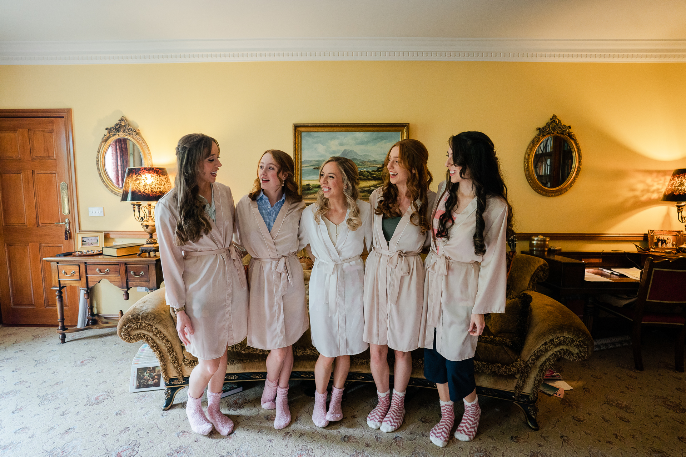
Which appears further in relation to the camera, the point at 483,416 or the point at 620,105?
the point at 620,105

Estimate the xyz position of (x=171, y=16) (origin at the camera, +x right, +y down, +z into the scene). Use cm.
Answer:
(-151, -187, 272)

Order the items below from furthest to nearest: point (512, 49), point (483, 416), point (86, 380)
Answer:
point (512, 49), point (86, 380), point (483, 416)

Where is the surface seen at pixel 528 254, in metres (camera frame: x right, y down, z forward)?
(2.00, 0.28, 3.34)

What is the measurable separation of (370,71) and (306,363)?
2.88 metres

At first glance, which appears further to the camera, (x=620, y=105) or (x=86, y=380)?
(x=620, y=105)

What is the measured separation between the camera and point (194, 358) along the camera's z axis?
206cm

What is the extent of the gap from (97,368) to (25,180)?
2.34 m

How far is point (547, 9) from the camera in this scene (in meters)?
2.62

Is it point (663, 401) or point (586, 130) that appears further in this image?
point (586, 130)

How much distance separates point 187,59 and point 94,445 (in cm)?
340

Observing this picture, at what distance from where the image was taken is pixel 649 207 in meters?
3.40

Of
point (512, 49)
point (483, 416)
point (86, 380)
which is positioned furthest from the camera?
point (512, 49)

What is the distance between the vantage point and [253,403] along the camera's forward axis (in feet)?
7.07

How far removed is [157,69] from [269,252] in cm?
286

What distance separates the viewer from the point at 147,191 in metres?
3.06

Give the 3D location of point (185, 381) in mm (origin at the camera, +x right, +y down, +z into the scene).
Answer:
(-1065, 1041, 2100)

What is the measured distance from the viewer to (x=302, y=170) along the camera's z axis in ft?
11.2

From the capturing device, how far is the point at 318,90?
3.31m

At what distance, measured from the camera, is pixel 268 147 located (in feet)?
11.2

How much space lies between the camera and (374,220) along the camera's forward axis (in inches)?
72.0

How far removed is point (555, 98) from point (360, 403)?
3.57 metres

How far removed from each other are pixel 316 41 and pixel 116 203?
282cm
